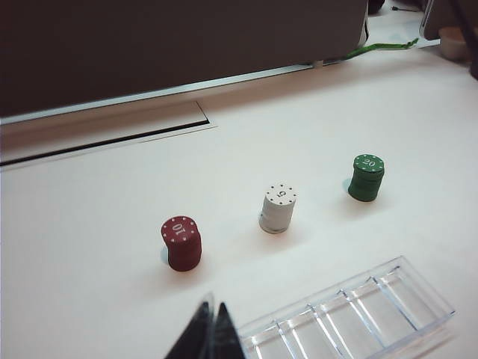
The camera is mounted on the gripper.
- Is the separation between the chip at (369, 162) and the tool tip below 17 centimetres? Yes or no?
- no
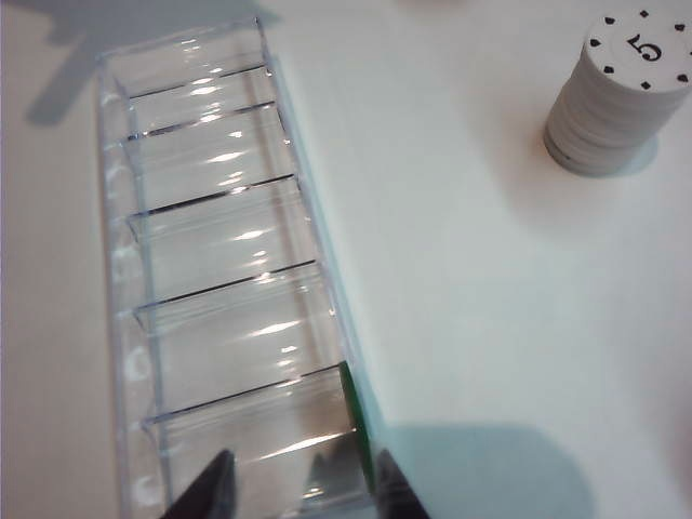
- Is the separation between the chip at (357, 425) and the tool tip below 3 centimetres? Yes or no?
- no
